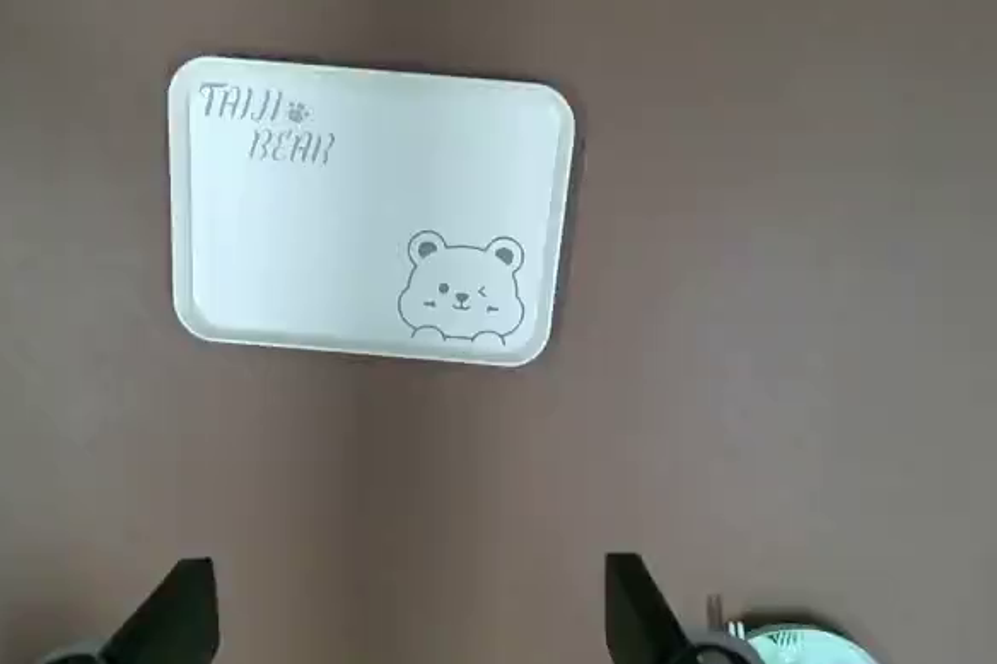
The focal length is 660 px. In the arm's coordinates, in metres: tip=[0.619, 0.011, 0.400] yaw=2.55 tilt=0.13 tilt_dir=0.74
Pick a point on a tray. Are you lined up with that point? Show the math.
Tray: at (314, 221)
Spot straight below the gripper: (459, 278)
Offset right in the image ≈ -0.115 m
Offset up in the image ≈ 0.047 m
Image right, in the arm's axes = (cos(yaw), sin(yaw)) = (cos(2.55), sin(2.55)) = (-0.830, 0.558)
Image up, in the arm's axes = (-sin(yaw), cos(yaw)) = (-0.558, -0.830)
Move = offset right · image right + offset up · image up = -0.115 · (-0.830, 0.558) + 0.047 · (-0.558, -0.830) = (0.069, -0.103) m
New position = tip + move = (0.619, 0.011) + (0.069, -0.103) = (0.688, -0.092) m
Distance to move = √(0.069² + (-0.103)²) = 0.124 m
Lined up (within 0.02 m)? 0.124 ≥ 0.02, so no
